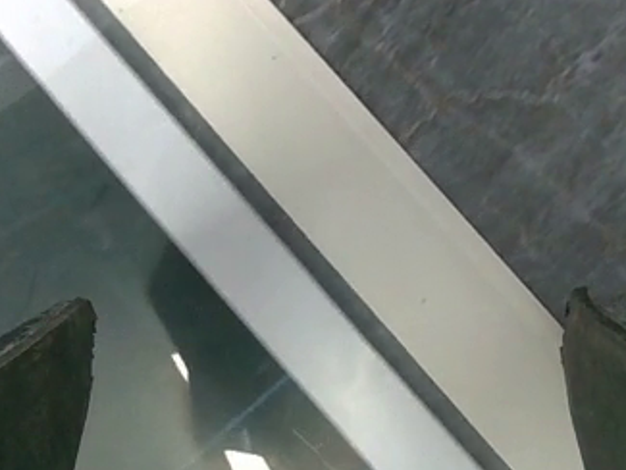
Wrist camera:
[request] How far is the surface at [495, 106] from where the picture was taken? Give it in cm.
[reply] 15.2 centimeters
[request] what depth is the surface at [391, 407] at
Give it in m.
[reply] 0.161 meters
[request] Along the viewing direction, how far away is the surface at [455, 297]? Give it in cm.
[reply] 15.6 centimeters
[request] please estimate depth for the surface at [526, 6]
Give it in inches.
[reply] 5.9 inches
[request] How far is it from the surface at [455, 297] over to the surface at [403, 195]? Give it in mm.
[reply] 22 millimeters
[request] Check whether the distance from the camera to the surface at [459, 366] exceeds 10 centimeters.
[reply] yes
